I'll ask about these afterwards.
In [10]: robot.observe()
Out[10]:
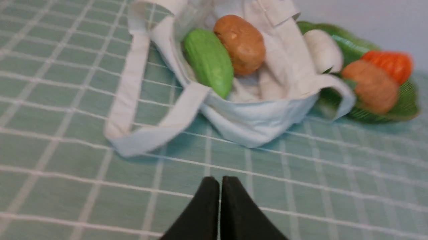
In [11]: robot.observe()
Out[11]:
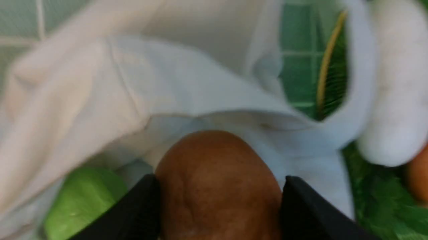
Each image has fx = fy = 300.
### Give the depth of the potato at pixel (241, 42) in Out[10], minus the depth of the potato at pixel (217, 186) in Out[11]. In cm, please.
28.0 centimeters

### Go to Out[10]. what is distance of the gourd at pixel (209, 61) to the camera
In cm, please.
approximately 35.1 centimeters

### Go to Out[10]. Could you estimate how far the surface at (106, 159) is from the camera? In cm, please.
approximately 26.7 centimeters

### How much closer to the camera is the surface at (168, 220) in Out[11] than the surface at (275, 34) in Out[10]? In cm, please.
33.0 centimeters

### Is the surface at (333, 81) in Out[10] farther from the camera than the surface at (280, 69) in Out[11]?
yes

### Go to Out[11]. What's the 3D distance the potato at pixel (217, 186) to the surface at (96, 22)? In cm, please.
approximately 15.9 centimeters

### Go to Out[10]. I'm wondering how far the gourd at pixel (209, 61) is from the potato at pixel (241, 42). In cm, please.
approximately 5.8 centimeters

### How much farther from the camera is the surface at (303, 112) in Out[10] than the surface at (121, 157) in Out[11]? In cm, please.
15.9 centimeters

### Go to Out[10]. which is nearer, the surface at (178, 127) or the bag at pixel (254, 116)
the surface at (178, 127)

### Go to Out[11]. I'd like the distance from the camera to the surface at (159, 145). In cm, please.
approximately 22.0 centimeters

